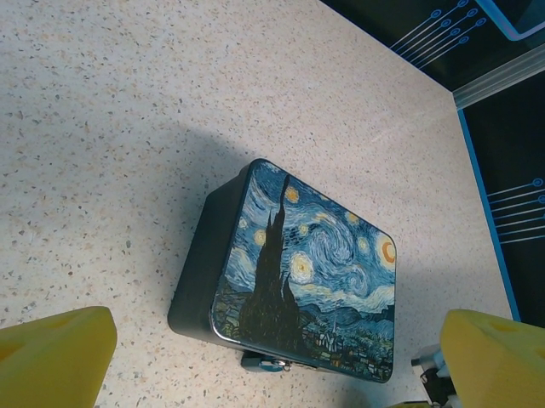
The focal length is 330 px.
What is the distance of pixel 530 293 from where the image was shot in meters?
0.669

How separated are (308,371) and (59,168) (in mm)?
270

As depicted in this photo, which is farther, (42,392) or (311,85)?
(311,85)

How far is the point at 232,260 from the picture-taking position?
0.207 meters

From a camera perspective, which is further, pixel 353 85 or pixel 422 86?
pixel 422 86

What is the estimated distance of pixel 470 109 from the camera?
0.815 m

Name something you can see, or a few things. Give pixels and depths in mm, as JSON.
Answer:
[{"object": "padlock", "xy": [271, 364], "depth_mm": 248}]

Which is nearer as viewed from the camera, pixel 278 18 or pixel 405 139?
pixel 278 18

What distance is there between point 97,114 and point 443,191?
56.5 cm

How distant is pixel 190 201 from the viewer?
0.931 ft

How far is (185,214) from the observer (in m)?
0.278

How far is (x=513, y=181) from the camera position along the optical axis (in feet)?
2.366

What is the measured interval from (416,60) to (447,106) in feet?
0.415

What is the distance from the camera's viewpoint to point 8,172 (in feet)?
0.691

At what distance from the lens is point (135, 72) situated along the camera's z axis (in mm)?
287

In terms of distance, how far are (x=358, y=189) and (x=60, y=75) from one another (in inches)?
13.48

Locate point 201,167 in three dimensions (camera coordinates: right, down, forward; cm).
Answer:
(-6.4, -3.3, 30.0)

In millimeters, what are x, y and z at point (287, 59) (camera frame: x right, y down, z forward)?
(19, -185, 424)
